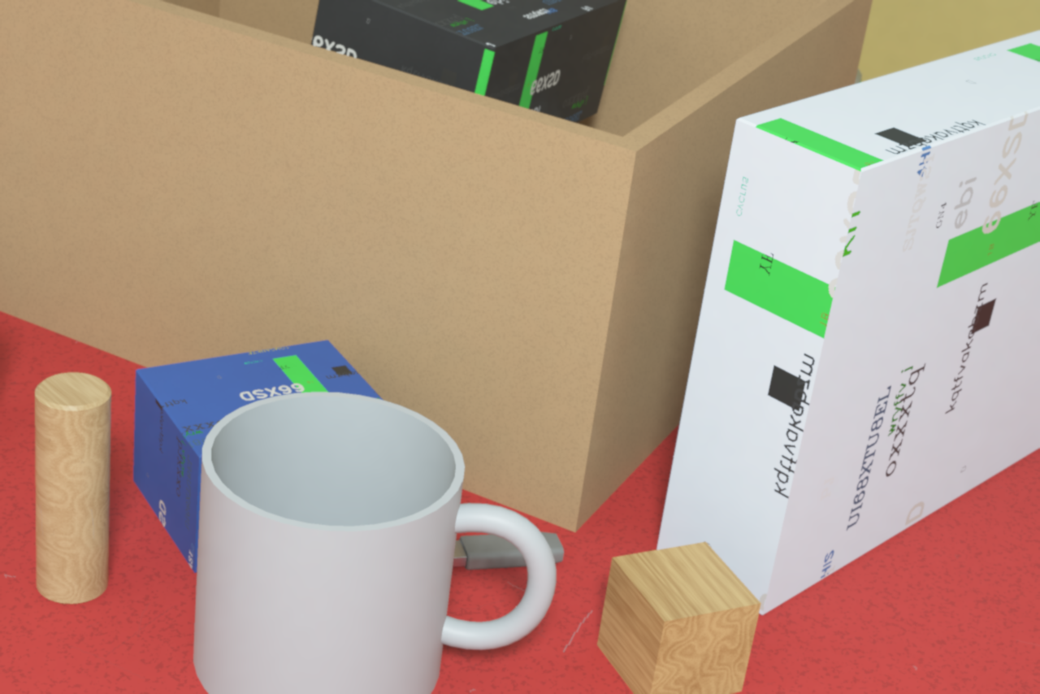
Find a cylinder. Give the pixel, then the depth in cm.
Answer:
(72,487), 64.3 cm

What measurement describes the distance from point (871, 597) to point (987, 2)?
62.8 cm

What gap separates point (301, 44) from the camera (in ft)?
2.405

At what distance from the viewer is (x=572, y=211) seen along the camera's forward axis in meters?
0.694

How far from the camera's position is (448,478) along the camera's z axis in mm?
638

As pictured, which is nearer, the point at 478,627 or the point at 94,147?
the point at 478,627

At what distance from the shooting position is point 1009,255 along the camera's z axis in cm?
74.5

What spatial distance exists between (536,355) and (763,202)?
0.394ft

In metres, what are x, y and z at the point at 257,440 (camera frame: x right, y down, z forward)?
(-0.094, 0.033, 0.651)

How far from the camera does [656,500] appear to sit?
2.561 feet

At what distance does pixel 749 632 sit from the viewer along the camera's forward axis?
25.85 inches

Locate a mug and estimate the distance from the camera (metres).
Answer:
(340, 579), 0.590 metres

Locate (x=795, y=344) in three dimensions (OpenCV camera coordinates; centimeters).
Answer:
(10.1, -0.1, 66.6)

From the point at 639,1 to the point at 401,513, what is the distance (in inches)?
15.75

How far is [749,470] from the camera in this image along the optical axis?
698 millimetres

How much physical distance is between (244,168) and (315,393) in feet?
0.473

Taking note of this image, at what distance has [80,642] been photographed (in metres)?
0.650

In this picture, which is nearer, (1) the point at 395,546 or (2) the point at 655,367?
(1) the point at 395,546

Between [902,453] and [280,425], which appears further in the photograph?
[902,453]
